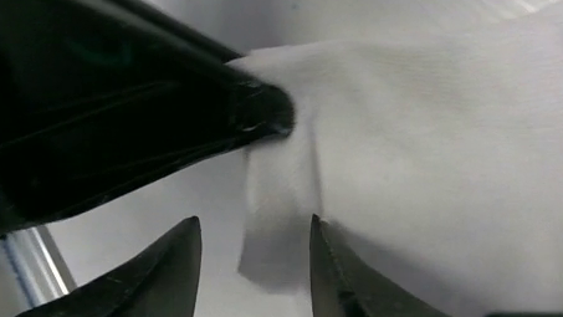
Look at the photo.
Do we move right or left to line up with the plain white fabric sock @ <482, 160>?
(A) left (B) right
(B) right
